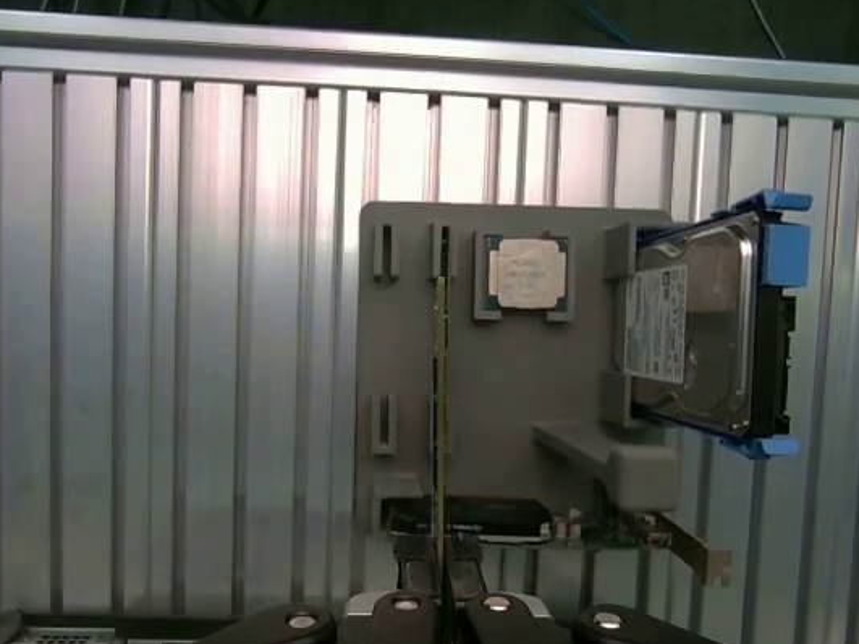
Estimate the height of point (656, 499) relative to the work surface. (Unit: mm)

146 mm

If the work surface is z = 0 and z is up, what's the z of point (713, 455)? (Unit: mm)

0 mm

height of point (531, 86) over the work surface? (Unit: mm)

0 mm

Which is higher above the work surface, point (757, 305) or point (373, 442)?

point (757, 305)

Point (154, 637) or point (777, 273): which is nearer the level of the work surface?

point (154, 637)

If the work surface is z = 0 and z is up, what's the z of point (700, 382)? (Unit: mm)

123 mm

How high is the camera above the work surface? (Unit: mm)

423 mm

